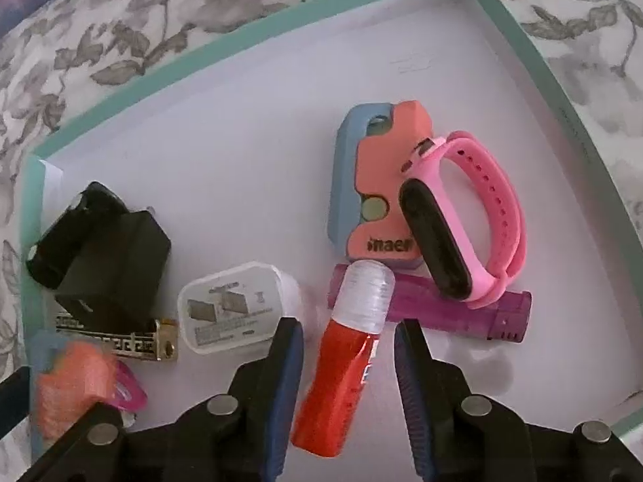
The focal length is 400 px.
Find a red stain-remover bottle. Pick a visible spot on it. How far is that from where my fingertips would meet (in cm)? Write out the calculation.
Where the fingertips would meet: at (346, 334), depth ≈ 12.9 cm
Red stain-remover bottle: at (360, 310), depth ≈ 13.6 cm
Ahead = object depth − fingertip depth = 13.6 − 12.9 = 0.7 cm
Right of the fingertips ≈ 0.5 cm
Down from the fingertips ≈ -0.7 cm
Distance = √(ahead² + right² + down²) = √(0.7² + 0.5² + (-0.7)²) = 1.1 cm
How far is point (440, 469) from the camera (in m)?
0.07
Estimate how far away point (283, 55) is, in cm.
21.0
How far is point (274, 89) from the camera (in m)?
0.21
